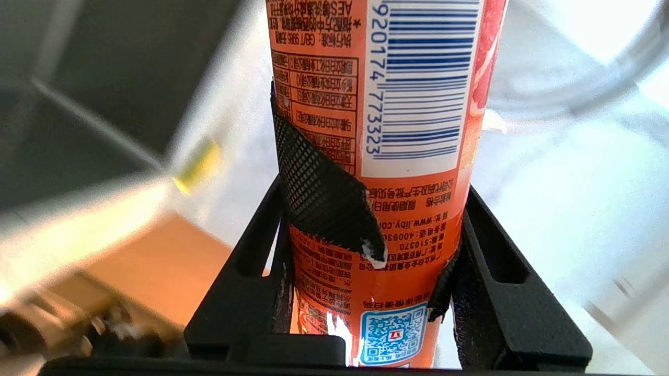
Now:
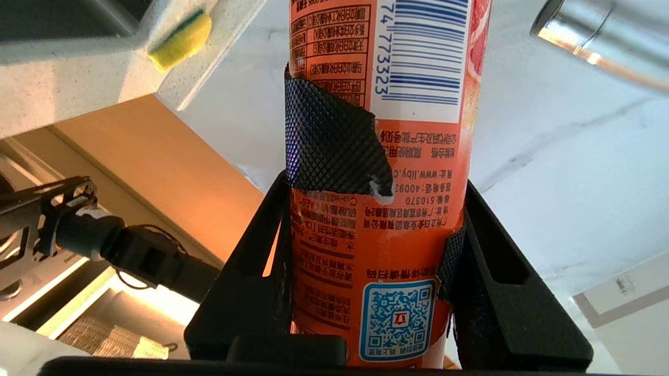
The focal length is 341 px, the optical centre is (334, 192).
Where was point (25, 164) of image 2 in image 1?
[49, 309]
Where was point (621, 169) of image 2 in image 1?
[567, 193]
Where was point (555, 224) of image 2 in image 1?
[535, 252]
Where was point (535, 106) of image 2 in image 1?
[481, 160]
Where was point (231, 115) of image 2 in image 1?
[240, 219]
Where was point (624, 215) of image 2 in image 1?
[587, 230]
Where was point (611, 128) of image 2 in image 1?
[544, 163]
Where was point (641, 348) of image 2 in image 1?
[650, 347]
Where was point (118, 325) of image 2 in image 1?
out of view
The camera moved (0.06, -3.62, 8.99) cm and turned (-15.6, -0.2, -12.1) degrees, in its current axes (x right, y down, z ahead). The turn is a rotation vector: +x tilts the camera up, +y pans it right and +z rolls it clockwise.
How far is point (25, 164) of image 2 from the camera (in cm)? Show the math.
Same point in image 1: (49, 309)
Lens distortion: small
Without the rotation = (49, 309) rotated by (15.6, 0.2, 12.1) degrees = (52, 153)
Parallax in x = 52 - 25 = 27 px
Pixels from centre = 52 - 334 = -282 px
Depth = (focal length * move right - pixels from centre * move ahead) / parallax = (341 * 0.06 - (-282) * 8.99) / 27 = (20.46 - (-2535.18)) / 27 = 2555.64 / 27 = 94.7 cm
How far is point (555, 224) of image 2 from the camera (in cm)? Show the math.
Same point in image 1: (535, 252)
Lens distortion: small
Without the rotation = (535, 252) rotated by (15.6, 0.2, 12.1) degrees = (524, 199)
Parallax in x = 524 - 555 = -31 px
Pixels from centre = 524 - 334 = 190 px
Depth = (focal length * move right - pixels from centre * move ahead) / parallax = (341 * 0.06 - 190 * 8.99) / (-31) = (20.46 - 1708.1) / (-31) = -1687.64 / (-31) = 54.4 cm
